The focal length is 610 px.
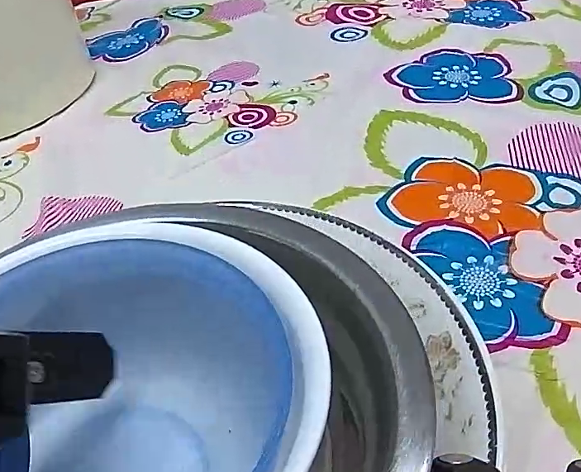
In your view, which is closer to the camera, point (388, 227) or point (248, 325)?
point (248, 325)

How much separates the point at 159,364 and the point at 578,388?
133 millimetres

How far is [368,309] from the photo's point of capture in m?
0.13

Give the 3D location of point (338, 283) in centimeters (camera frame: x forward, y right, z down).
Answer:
(13.8, 1.1, 1.0)

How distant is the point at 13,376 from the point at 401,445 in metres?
0.07

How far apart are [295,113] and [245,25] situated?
0.547ft

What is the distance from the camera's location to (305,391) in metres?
0.11

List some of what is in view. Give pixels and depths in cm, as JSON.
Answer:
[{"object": "white bowl", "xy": [304, 347], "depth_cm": 11.8}, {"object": "blue bowl", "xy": [156, 397], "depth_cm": 15.5}, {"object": "steel bowl", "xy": [378, 397], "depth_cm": 11.3}]

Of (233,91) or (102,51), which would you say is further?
(102,51)

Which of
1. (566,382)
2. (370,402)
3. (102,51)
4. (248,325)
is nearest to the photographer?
(370,402)

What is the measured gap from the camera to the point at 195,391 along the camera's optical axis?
15.2cm

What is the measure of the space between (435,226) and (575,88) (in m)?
0.15

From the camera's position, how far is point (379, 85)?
35.8 cm

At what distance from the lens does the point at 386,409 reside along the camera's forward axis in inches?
4.36

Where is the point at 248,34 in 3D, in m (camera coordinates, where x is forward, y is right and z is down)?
(0.457, -0.029, -0.155)

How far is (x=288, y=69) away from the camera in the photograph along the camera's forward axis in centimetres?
39.5

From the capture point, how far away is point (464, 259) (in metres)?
0.24

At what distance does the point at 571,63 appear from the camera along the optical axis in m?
0.35
